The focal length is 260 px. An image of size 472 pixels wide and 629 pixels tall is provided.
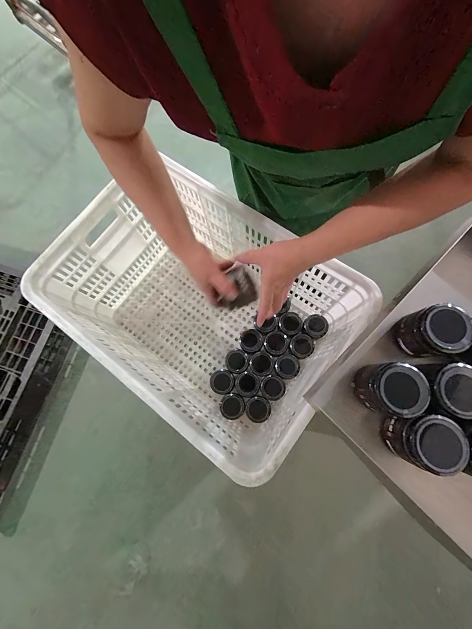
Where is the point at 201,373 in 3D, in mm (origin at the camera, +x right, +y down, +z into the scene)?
(-100, 173, 752)

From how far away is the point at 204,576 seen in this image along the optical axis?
85.1cm

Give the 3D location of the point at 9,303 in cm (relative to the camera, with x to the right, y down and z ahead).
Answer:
(-93.2, -4.6, 105.3)

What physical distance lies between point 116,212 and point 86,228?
0.291ft

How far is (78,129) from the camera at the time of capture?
140.6 cm

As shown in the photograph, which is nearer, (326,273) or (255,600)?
(326,273)

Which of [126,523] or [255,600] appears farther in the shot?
[126,523]

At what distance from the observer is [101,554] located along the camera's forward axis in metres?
0.927

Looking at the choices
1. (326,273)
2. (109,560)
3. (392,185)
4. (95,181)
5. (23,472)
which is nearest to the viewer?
(392,185)

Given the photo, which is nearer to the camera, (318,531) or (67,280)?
(67,280)

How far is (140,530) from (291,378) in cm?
81.5

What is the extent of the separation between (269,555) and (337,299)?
2.873 feet

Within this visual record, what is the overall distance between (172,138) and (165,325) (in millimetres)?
810

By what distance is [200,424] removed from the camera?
1.592 feet

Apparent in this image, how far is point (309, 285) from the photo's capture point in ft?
1.992

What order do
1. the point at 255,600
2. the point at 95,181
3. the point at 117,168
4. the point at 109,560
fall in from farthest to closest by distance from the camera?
the point at 95,181
the point at 109,560
the point at 255,600
the point at 117,168

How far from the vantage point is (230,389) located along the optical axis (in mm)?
686

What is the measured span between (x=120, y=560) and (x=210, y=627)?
365 millimetres

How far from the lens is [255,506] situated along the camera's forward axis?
3.010ft

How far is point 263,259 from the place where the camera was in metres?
0.407

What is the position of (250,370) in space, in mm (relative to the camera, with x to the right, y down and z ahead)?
(41, 155, 710)

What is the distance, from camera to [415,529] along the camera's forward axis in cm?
96.0

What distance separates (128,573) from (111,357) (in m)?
0.929
